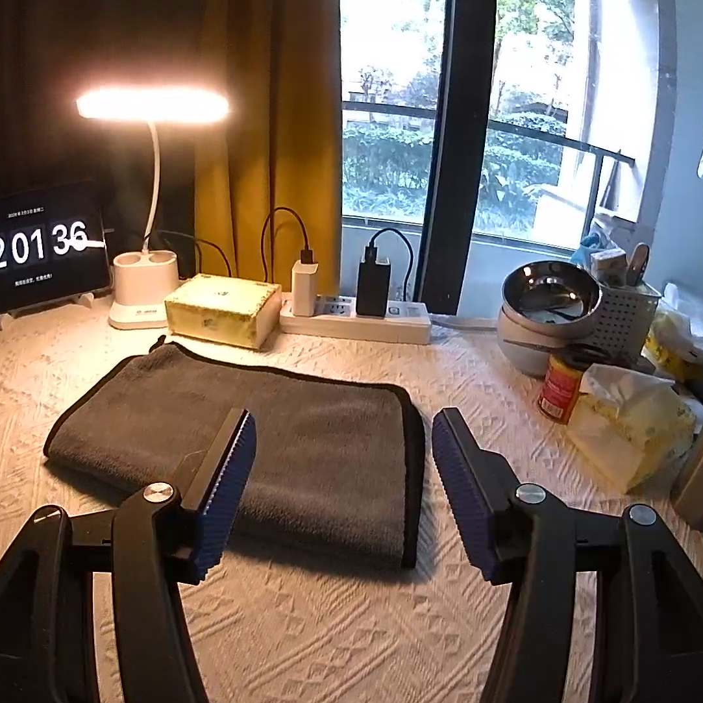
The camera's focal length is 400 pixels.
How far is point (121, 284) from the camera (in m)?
0.482
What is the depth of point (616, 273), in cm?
40.7
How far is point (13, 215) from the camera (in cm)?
42.9
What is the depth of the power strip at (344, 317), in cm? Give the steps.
True span ≈ 18.8 cm
Endpoints: (281, 312), (431, 325)
Apparent span = sqrt((431 - 281)^2 + (325 - 312)^2) = 151 px
Depth = focal length * true span / apparent span = 400 * 18.8 / 151 = 49.8 cm
